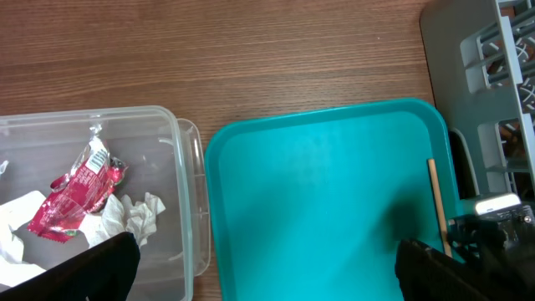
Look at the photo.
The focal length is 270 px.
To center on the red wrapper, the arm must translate left.
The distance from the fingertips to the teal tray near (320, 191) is 255 mm.
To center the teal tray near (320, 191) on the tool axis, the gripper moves 66 mm right and 124 mm down.
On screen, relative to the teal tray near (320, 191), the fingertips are lower.
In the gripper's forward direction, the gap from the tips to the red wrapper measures 178 mm.
